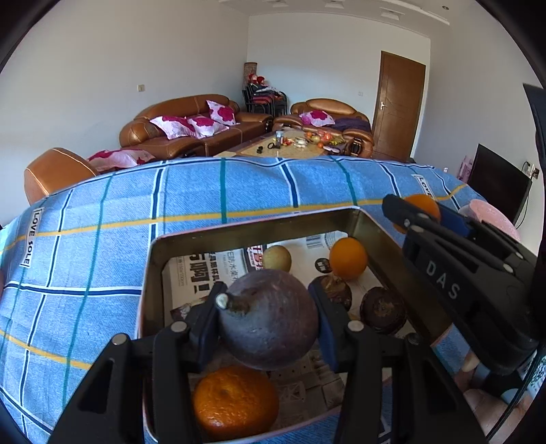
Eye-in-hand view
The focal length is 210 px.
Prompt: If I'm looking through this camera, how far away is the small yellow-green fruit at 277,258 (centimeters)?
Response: about 17 centimeters

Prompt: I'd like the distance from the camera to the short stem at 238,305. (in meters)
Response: about 0.08 meters

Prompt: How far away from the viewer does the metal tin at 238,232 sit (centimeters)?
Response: about 17 centimeters

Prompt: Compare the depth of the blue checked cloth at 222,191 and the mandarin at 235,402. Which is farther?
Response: the blue checked cloth

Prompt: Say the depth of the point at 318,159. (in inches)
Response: about 10 inches

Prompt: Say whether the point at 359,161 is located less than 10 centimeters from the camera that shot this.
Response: nope

